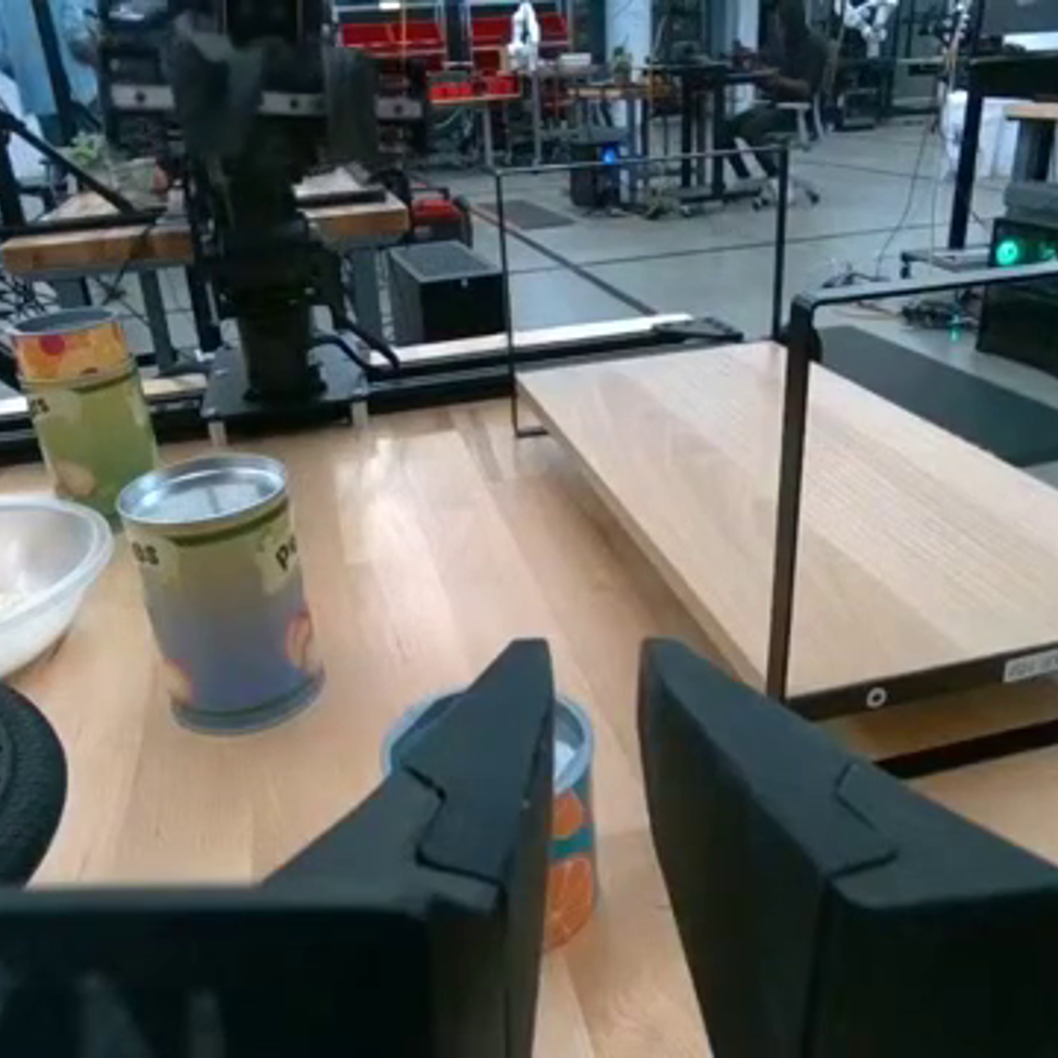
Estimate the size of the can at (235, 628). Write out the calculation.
True size ≈ 11.3 cm
Opposite edges: (194, 462), (260, 727)
Apparent size = √((260 − 194)² + (727 − 462)²) = 273 px
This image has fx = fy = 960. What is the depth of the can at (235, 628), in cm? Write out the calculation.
Depth = focal length × true size ÷ apparent size = 960 × 11.3 ÷ 273 = 39.7 cm
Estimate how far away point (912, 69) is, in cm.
407.4
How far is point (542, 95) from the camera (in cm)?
428.2
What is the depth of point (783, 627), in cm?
30.4
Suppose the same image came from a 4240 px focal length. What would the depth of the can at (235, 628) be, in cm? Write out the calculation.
Depth = focal length × true size ÷ apparent size = 4240 × 11.3 ÷ 273 = 175.5 cm
